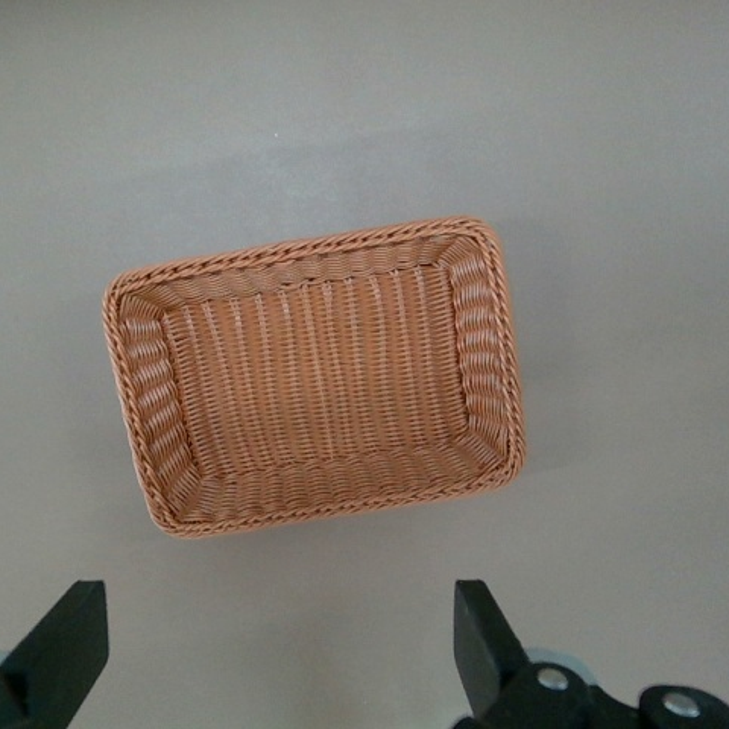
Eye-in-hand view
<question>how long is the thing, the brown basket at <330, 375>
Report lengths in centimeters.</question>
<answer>34.0</answer>
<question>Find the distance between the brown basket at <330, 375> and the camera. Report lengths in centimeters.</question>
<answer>56.4</answer>
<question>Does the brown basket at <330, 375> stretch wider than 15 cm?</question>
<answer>Yes.</answer>
